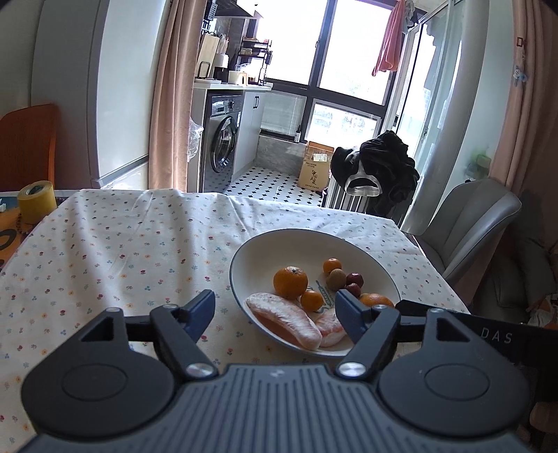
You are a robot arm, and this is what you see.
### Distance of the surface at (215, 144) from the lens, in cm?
around 166.6cm

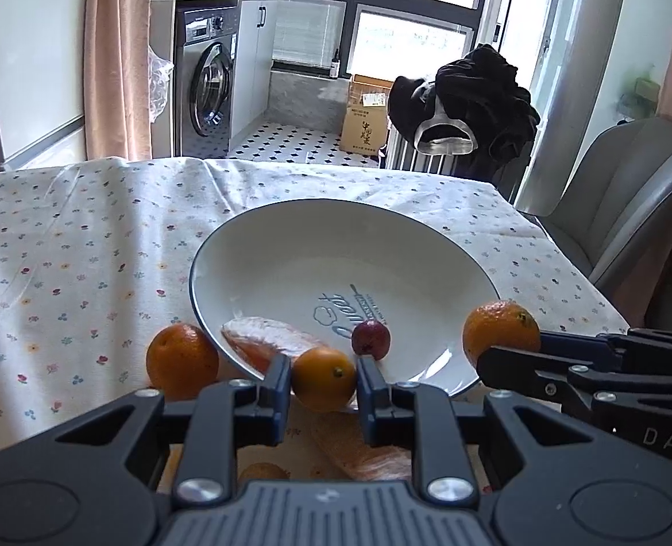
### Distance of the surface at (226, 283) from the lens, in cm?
around 27.7cm

